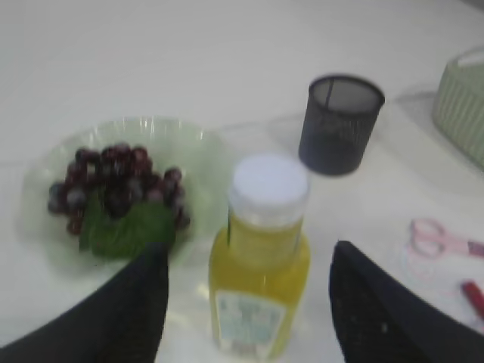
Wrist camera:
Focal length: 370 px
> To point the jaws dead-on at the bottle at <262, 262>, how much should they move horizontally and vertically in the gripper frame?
Right 0.8 centimeters; down 4.4 centimeters
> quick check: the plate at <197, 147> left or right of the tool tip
Left
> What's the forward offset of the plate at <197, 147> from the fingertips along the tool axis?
Approximately 31.2 centimeters
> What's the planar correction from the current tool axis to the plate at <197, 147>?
Left 5.6 centimeters; down 5.9 centimeters
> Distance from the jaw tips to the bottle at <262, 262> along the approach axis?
Approximately 6.6 centimeters
